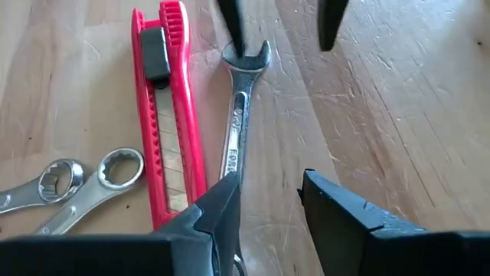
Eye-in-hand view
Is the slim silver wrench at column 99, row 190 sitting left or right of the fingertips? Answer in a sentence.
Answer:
To center on the slim silver wrench at column 99, row 190, the arm must translate left.
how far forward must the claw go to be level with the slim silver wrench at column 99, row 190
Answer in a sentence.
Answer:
The approach-axis offset between the TCP and the slim silver wrench at column 99, row 190 is 6 millimeters.
